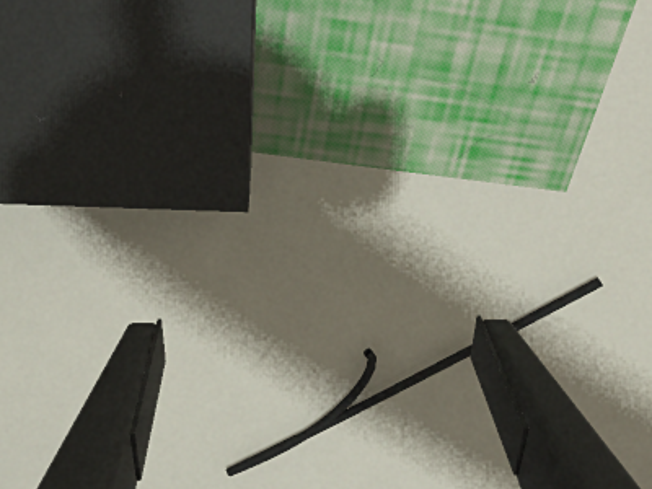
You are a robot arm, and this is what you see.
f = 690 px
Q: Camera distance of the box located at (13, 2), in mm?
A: 183 mm from the camera.
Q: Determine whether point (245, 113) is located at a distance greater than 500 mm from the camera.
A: No.
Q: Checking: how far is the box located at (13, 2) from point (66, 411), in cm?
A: Close to 19.6 cm.
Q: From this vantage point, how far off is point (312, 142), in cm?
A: The depth is 25.4 cm.
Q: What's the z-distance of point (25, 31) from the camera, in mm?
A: About 187 mm from the camera.
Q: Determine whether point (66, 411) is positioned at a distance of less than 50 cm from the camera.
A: Yes.
